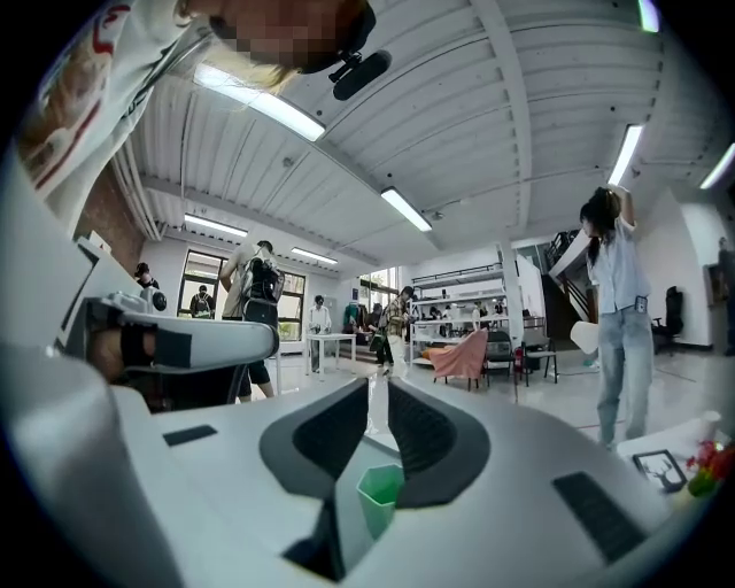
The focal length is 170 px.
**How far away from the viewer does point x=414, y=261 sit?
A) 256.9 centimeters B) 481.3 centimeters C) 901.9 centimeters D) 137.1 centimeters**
B

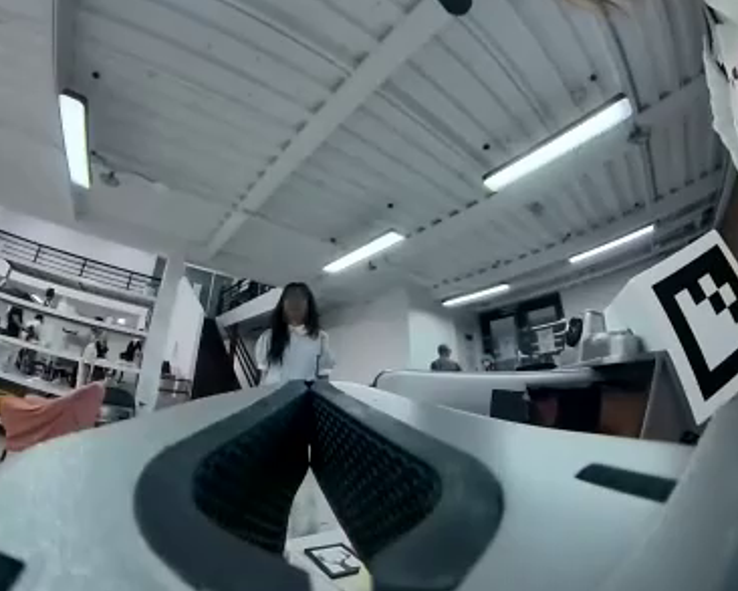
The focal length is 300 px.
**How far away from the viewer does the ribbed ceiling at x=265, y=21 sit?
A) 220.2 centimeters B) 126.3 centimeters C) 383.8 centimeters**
B

